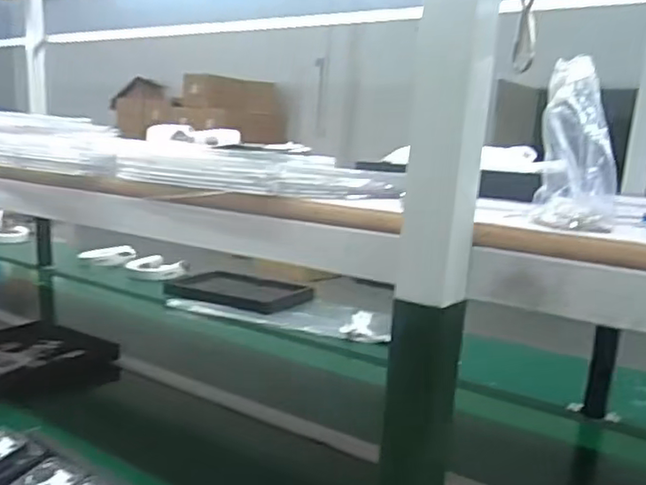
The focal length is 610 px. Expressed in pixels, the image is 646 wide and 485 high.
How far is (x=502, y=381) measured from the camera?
1.431m

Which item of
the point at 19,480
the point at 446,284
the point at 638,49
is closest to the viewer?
the point at 446,284

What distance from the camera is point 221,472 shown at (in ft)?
4.558

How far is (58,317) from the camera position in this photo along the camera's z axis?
2.394 m

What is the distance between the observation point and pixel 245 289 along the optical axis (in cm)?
219.0

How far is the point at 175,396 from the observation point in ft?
4.641

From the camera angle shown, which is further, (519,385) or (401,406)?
(519,385)

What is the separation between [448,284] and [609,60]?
0.992 metres

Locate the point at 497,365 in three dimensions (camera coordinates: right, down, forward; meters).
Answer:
(0.426, 0.302, 1.440)

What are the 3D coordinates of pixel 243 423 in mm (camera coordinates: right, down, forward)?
(-184, 423, 1380)

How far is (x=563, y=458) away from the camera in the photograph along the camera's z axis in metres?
1.351

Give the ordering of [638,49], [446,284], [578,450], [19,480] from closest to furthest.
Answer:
[446,284] < [19,480] < [638,49] < [578,450]

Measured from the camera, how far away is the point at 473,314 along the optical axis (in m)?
1.465

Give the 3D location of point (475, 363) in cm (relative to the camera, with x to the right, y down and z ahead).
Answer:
(37.9, 30.4, 146.9)

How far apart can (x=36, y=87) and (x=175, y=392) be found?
1446 millimetres

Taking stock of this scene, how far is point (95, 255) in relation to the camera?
8.067 feet

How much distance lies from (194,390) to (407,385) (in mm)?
1005

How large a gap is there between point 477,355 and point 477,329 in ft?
0.211

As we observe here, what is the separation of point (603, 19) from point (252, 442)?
1.148 m

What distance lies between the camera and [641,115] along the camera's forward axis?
116.4 centimetres

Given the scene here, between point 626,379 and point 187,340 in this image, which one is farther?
point 187,340

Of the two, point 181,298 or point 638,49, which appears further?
point 181,298

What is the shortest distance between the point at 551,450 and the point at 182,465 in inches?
34.67
